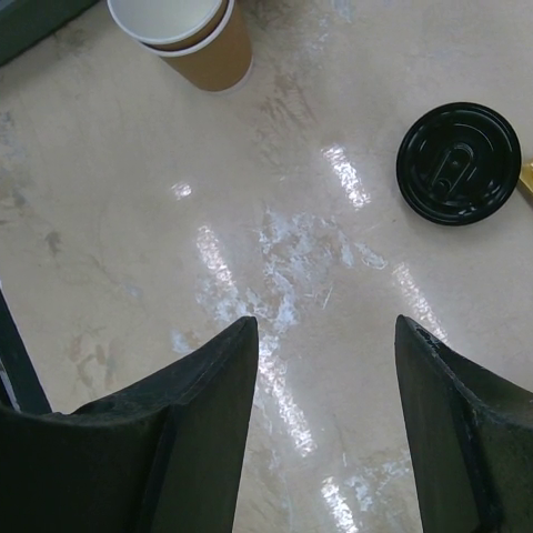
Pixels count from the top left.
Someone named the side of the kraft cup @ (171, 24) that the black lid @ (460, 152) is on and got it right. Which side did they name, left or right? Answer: right
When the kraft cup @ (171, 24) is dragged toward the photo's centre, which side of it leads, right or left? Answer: right
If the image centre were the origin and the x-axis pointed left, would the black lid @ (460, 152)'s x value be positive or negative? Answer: negative
